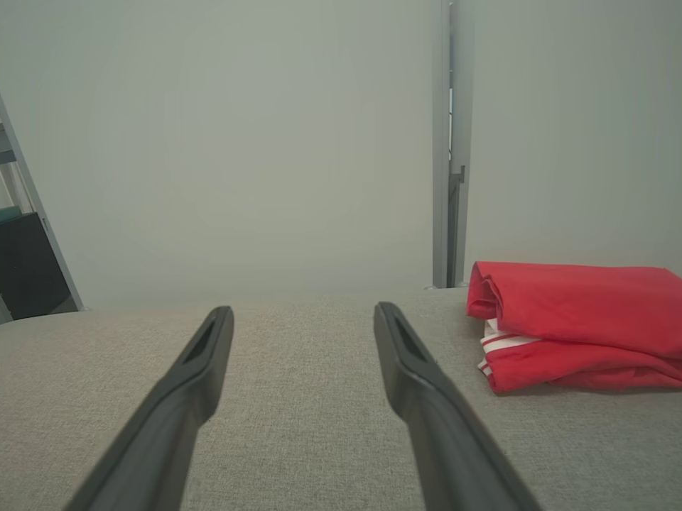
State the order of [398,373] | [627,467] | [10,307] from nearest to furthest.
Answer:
1. [398,373]
2. [627,467]
3. [10,307]

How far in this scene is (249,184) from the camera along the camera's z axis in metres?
0.789

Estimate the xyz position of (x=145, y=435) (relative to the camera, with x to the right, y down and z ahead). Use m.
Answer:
(-0.036, 0.033, 0.058)

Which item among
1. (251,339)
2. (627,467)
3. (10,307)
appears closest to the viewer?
(627,467)

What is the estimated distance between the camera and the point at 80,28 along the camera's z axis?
0.695 meters

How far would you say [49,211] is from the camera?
2.731 feet

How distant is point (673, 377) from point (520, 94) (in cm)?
58.4

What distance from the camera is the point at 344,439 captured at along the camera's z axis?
261mm

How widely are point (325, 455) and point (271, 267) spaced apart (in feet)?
2.080

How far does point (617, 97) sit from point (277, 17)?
0.648 m

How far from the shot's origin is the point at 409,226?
31.71 inches

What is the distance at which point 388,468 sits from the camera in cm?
23.8

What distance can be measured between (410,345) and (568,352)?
273 mm

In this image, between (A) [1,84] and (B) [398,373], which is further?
(A) [1,84]

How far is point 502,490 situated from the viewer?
55 mm

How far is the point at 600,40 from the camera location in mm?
681

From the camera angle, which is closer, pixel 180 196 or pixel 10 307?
pixel 180 196

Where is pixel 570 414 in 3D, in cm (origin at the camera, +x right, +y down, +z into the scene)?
(17.7, 12.3, 27.8)

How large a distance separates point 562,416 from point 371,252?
574 millimetres

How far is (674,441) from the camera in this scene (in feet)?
0.826

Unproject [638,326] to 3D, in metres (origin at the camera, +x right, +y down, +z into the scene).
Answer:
(0.240, 0.058, 0.301)

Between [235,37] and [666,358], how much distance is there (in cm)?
80.5

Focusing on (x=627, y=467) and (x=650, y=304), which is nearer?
(x=627, y=467)
